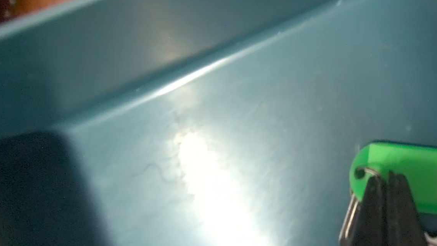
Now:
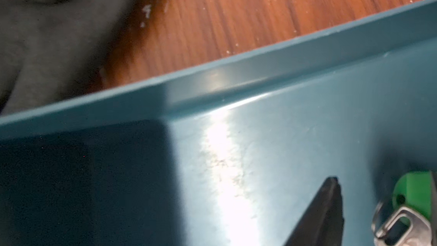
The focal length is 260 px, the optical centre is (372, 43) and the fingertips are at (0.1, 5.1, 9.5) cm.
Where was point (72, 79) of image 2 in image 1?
out of view
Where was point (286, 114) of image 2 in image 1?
[226, 94]
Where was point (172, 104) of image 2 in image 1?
[66, 104]
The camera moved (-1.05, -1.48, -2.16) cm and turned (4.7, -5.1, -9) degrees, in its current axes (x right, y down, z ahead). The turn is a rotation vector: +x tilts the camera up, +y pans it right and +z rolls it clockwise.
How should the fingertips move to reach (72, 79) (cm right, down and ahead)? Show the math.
Same point in image 1: out of view, so can't triangulate
Depth ≈ 11.8 cm
Right of the camera ≈ -13.7 cm
Down from the camera ≈ 1.5 cm
Offset = (right, down, depth) - fingertips = (-13.7, 1.5, 11.8) - (0.1, 5.1, 9.5) = (-13.8, -3.6, 2.3) cm
Between the fingers? no
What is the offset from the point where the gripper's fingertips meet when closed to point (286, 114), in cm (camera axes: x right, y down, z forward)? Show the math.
Same point in image 1: (226, 94)
Lens distortion: small
Without the rotation = (226, 94) rotated by (-4.7, 5.1, 9) degrees = (246, 92)
Shift in x = 246 - 286 = -40 px
Pixels from centre = 246 - 372 = -126 px
Depth = (focal length * move right - pixels from centre * move ahead) / shift = (260 * (-1.05) - (-126) * (-2.16)) / (-40) = (-273 - 272.16) / (-40) = -545.16 / (-40) = 13.6 cm
Right of the camera ≈ -4.5 cm
Down from the camera ≈ 3.5 cm
Offset = (right, down, depth) - fingertips = (-4.5, 3.5, 13.6) - (0.1, 5.1, 9.5) = (-4.6, -1.6, 4.1) cm
Between the fingers? no
